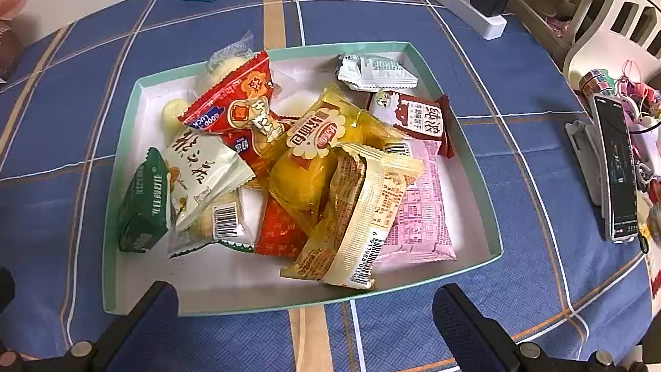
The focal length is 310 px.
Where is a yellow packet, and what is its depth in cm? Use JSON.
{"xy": [370, 181], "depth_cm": 16.5}
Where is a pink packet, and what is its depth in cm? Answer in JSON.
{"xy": [417, 237], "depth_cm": 19.1}
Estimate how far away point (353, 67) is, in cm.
24.4
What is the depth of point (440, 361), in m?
0.179
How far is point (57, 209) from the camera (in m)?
0.241
